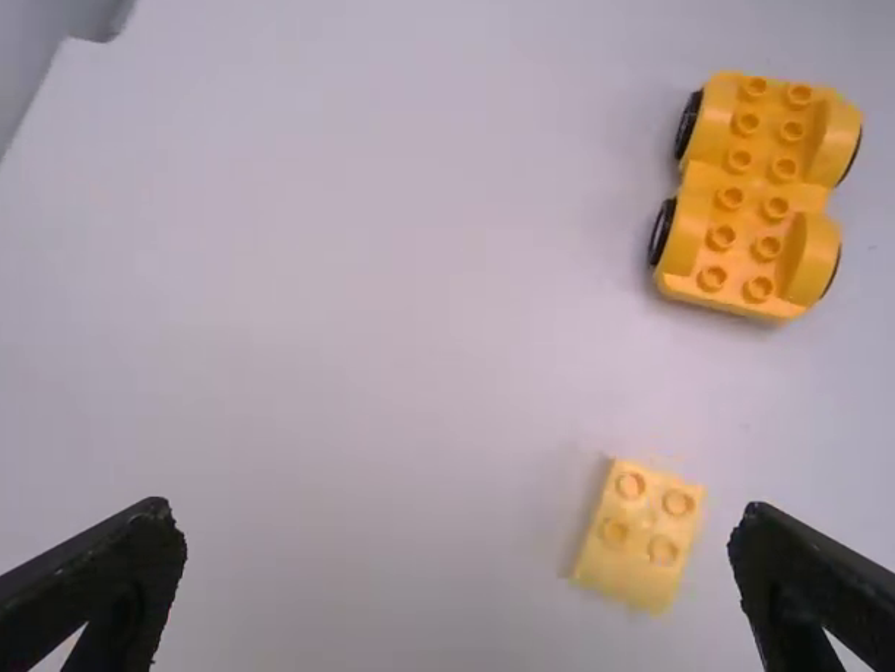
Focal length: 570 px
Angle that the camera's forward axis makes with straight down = 15 deg
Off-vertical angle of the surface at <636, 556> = 81 deg
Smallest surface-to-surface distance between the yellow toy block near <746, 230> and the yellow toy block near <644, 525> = 6.1 cm
